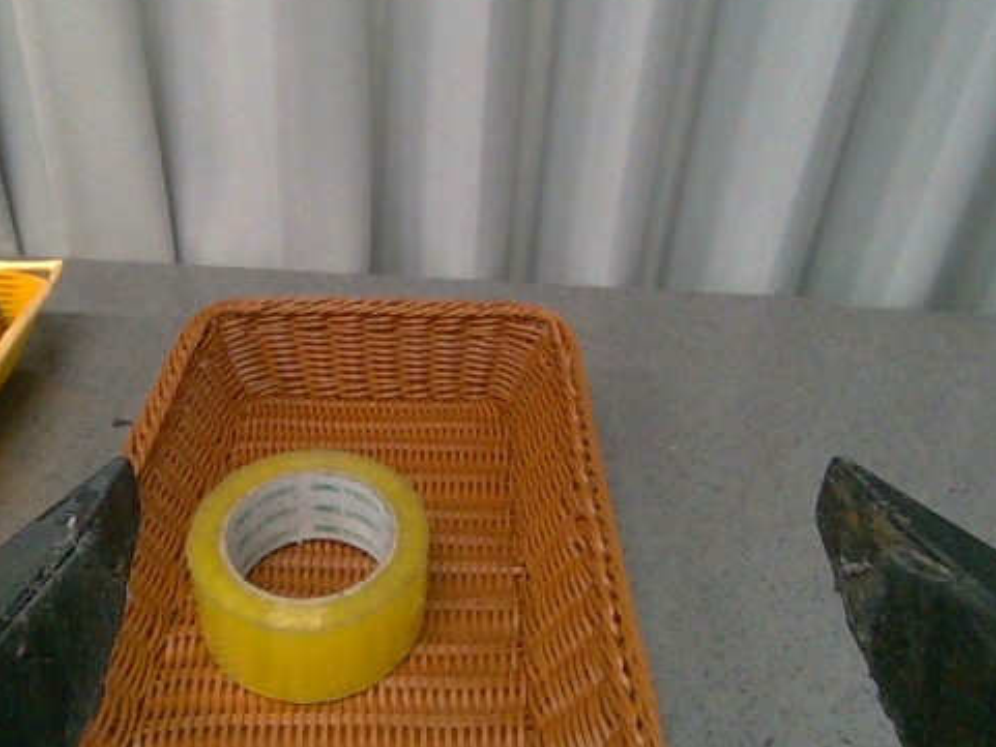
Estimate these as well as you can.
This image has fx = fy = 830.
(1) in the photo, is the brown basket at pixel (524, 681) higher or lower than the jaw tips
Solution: Lower.
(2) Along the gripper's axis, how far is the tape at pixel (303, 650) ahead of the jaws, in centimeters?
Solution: 14.3 cm.
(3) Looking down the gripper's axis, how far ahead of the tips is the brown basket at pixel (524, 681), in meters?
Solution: 0.158 m.
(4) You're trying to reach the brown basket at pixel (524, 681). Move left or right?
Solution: Right.
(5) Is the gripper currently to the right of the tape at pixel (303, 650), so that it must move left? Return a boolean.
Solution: True
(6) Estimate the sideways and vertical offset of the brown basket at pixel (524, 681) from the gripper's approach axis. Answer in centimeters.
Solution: 5.0 cm right; 26.8 cm down.
